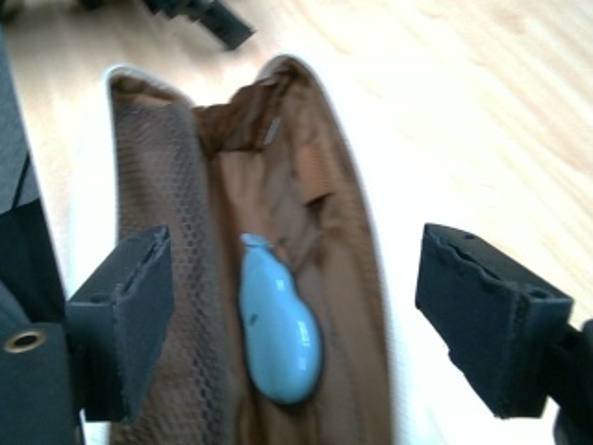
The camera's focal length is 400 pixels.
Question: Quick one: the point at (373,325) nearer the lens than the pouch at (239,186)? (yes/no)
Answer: yes

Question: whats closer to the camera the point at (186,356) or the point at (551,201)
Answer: the point at (186,356)

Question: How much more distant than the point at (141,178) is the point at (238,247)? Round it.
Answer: 2in

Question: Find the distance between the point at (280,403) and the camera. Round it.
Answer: 7in

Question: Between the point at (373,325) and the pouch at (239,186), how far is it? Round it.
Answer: 6in

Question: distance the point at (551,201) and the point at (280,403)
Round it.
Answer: 9in

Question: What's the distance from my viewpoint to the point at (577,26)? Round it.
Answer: 15in

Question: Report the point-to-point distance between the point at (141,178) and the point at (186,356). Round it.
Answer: 3in

